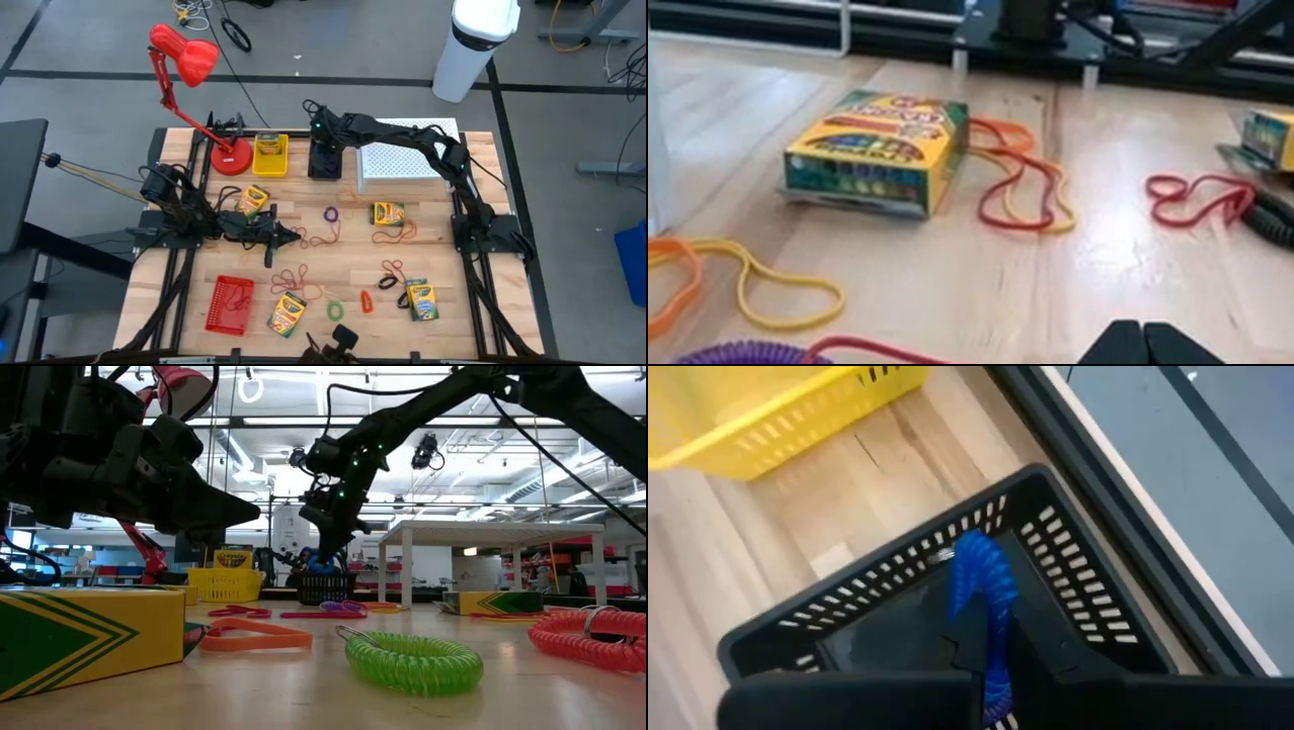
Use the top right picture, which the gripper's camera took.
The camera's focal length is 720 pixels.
Input: In this picture, how far from the camera is the spot at 721,62?
(A) 0.575 m
(B) 1.198 m
Output: (A) 0.575 m
Input: In this picture, how far from the camera is the spot at 863,14?
(A) 0.659 m
(B) 0.230 m
(C) 1.116 m
(D) 0.390 m
Output: (A) 0.659 m
Input: State how much farther from the camera the spot at 745,140 is than the spot at 924,286.
(A) 0.457 m
(B) 0.249 m
(C) 0.136 m
(D) 0.074 m
Output: (C) 0.136 m
Input: How far from the camera would you say the spot at 1010,106 is?
(A) 0.874 m
(B) 1.438 m
(C) 0.531 m
(D) 0.323 m
Output: (C) 0.531 m
Input: In this picture, how far from the camera is the spot at 805,73?
(A) 0.317 m
(B) 1.015 m
(C) 0.567 m
(D) 0.177 m
Output: (C) 0.567 m
Input: what is distance of the spot at 845,203 to the camera
(A) 0.368 m
(B) 1.376 m
(C) 0.711 m
(D) 0.190 m
Output: (A) 0.368 m
Input: distance from the spot at 845,203 to the spot at 863,14?
(A) 0.333 m
(B) 0.579 m
(C) 1.009 m
(D) 0.191 m
Output: (A) 0.333 m
